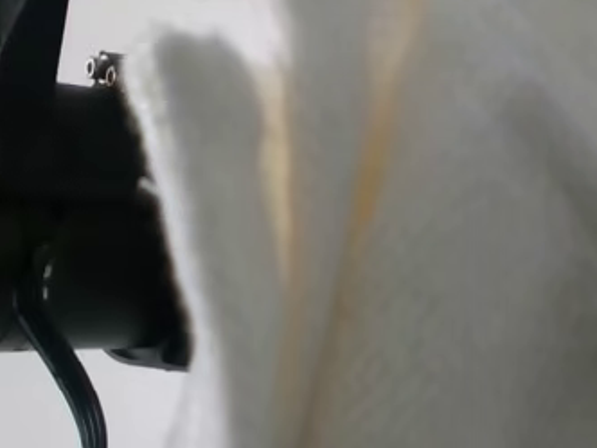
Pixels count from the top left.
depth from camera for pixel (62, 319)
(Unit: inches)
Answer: about 8 in
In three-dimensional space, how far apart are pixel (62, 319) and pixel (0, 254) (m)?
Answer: about 0.02 m
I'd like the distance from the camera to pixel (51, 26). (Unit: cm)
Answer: about 20 cm
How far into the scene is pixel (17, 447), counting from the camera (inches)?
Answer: about 20 in
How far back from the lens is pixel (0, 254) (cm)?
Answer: about 20 cm
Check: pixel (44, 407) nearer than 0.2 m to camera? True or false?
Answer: false
